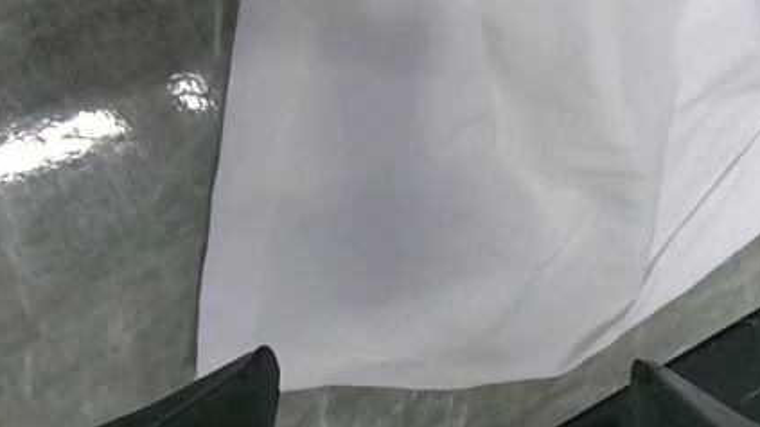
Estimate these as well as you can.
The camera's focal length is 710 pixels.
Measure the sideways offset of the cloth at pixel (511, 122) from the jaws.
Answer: Right: 1.7 centimetres.
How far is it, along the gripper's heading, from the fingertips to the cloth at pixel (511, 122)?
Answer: 14.8 centimetres.
